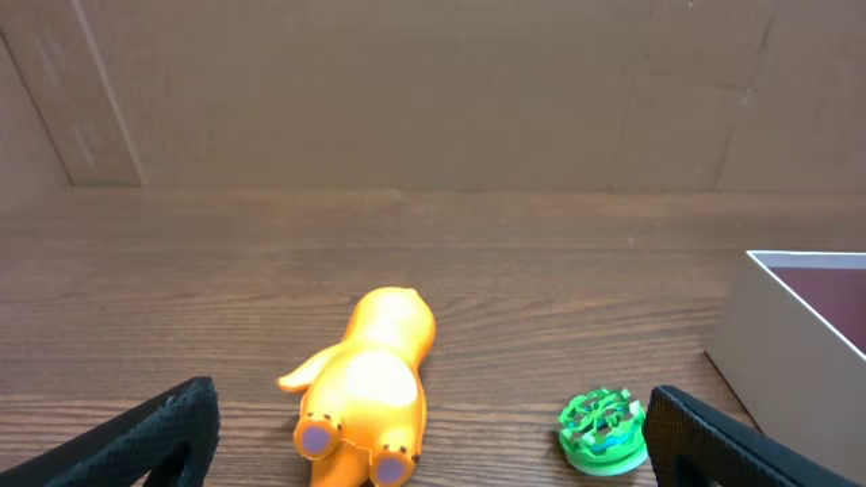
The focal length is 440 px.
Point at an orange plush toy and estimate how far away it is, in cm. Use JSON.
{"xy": [359, 432], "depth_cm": 20.9}
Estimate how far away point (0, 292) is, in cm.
40.3
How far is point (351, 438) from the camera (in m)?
0.210
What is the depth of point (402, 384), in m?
0.229
